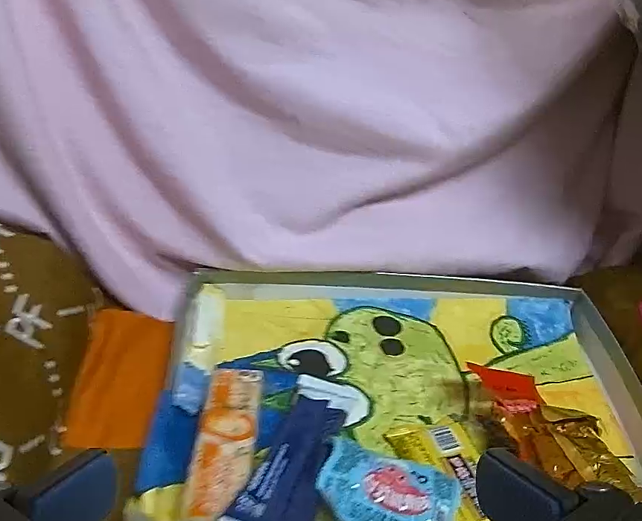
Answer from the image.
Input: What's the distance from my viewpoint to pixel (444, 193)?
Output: Roughly 493 mm.
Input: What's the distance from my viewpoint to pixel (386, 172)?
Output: Roughly 456 mm.
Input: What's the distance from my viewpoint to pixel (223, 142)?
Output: Roughly 422 mm.
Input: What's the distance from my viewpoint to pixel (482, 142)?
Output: Roughly 471 mm.
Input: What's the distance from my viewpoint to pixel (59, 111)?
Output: Roughly 372 mm.
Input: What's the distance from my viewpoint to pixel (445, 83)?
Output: Roughly 458 mm.
